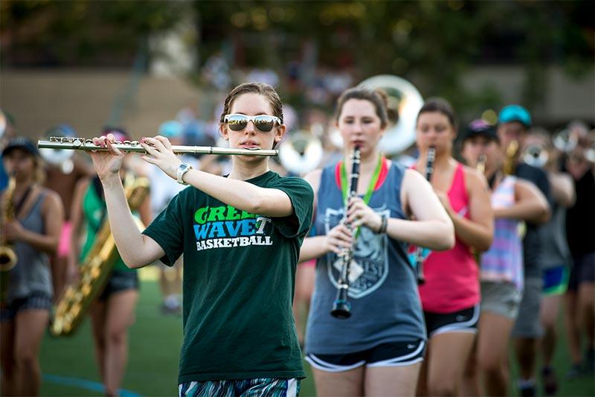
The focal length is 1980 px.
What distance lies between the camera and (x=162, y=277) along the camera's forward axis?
1139 inches

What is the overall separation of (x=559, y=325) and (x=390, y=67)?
16.2m

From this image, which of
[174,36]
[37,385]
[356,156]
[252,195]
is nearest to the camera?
[252,195]

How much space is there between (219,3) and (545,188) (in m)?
28.2

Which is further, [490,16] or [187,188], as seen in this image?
[490,16]

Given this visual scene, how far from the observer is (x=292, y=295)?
8.48 m

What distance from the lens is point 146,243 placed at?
8258 mm

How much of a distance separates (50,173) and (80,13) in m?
28.7

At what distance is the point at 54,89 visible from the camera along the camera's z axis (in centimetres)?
5384

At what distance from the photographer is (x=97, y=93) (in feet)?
176

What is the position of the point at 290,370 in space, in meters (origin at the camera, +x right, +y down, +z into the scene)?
(-0.03, 0.70, 8.10)

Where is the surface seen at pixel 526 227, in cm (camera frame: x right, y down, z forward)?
(193, 24, 1662)

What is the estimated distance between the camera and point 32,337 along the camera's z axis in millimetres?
14820

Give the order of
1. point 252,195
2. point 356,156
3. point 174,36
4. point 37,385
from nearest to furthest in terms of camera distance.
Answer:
point 252,195 < point 356,156 < point 37,385 < point 174,36

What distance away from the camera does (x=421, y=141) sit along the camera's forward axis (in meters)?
13.2

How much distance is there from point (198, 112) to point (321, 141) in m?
20.7

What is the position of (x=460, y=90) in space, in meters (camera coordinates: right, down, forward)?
(3.48, -2.31, 42.39)

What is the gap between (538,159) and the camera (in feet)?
64.9

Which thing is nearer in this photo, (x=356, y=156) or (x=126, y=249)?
(x=126, y=249)

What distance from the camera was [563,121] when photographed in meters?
55.9

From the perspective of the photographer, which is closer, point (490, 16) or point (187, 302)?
point (187, 302)

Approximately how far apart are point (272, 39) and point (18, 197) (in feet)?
97.8

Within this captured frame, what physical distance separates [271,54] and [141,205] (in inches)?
1057
